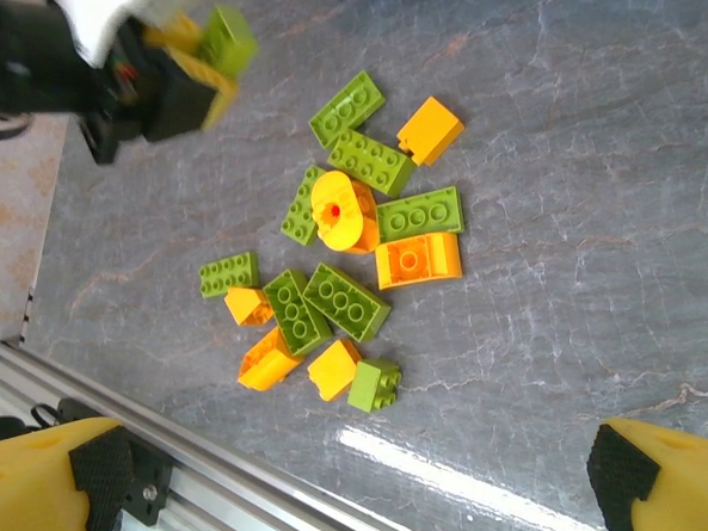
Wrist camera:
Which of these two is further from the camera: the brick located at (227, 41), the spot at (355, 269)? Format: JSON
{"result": "spot at (355, 269)"}
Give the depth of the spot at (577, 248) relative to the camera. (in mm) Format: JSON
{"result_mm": 294}
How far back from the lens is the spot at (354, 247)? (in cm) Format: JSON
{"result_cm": 34.5}
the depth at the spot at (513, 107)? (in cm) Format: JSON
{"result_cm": 32.4}
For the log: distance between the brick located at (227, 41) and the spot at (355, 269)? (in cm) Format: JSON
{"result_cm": 18.5}
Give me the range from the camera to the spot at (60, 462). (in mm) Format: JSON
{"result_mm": 73}
